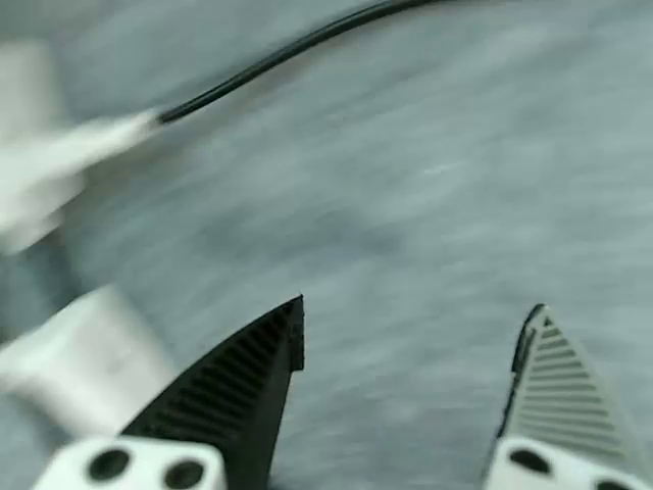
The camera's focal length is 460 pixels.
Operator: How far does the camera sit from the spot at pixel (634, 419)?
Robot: Roughly 6.4in.
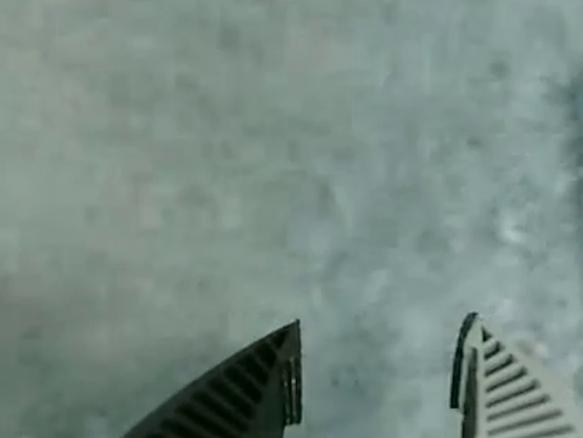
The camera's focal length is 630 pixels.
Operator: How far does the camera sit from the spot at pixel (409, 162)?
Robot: Roughly 5.9in.
